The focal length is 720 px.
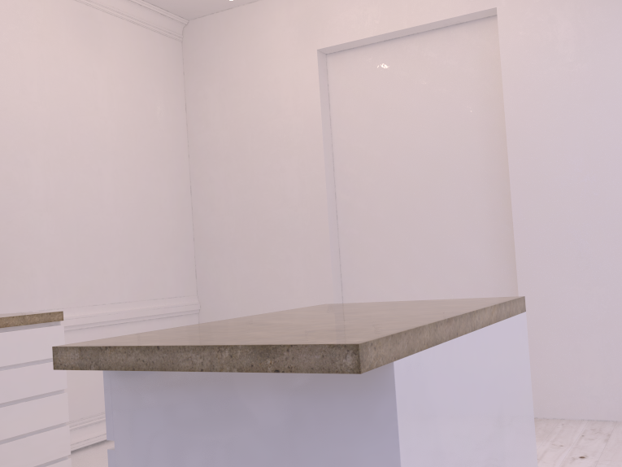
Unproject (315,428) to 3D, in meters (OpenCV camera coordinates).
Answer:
(0.01, 0.34, 1.26)

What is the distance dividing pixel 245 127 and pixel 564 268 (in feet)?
7.94

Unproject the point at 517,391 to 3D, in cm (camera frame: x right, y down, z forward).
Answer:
(55, 42, 194)

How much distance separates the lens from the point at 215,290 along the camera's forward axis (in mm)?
5385

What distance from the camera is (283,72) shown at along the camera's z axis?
202 inches

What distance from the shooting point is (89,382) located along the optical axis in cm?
443

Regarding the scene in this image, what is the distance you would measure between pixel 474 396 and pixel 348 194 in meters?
3.51

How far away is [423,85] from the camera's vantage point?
479 centimetres

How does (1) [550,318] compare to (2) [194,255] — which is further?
(2) [194,255]

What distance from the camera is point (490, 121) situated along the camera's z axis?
457 centimetres

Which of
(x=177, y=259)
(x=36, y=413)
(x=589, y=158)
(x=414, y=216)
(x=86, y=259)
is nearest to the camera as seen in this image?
(x=36, y=413)

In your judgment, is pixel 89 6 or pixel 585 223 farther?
pixel 89 6

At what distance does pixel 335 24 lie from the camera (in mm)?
4943

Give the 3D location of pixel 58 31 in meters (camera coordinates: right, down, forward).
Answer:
(-1.56, -1.25, 4.46)

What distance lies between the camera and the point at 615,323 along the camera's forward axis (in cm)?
409

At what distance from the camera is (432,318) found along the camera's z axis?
4.86 ft

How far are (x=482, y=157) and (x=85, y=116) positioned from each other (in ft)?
8.33

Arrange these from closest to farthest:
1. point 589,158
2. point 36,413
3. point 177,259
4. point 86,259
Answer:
point 36,413
point 589,158
point 86,259
point 177,259

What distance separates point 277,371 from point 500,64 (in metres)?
3.84

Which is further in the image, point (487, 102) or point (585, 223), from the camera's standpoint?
point (487, 102)

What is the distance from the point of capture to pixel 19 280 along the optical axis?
4.03 meters

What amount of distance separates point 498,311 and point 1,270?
119 inches

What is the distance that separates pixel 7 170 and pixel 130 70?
1335mm
